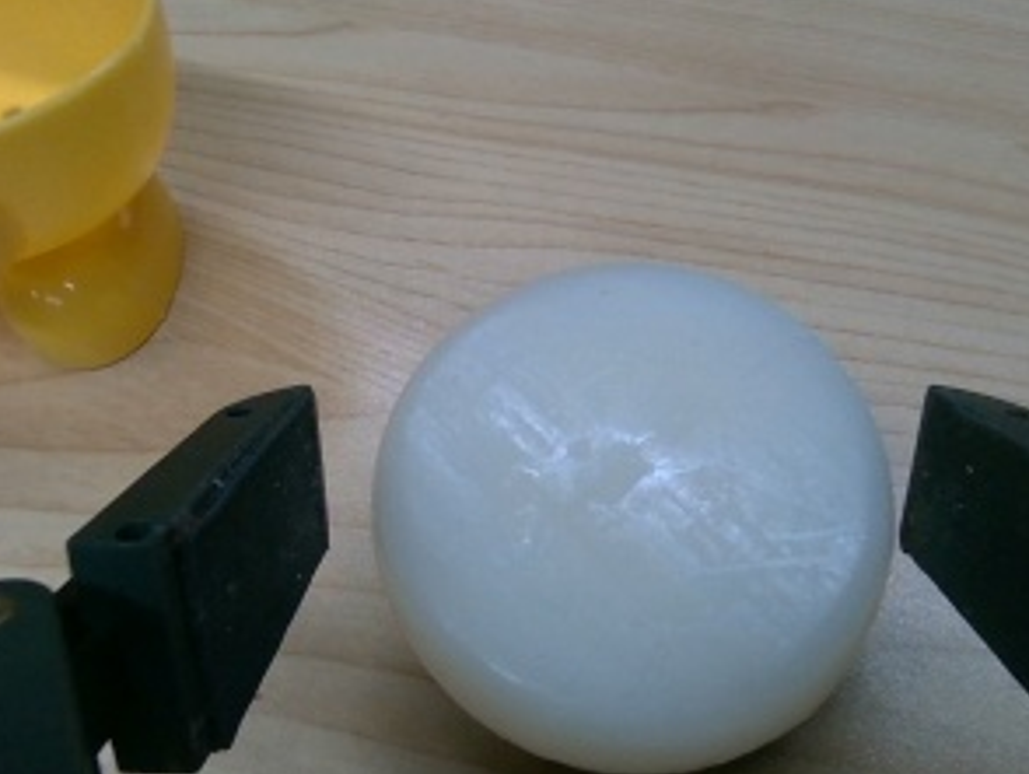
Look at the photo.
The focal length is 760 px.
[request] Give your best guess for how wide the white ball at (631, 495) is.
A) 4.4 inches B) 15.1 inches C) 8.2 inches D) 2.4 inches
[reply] D
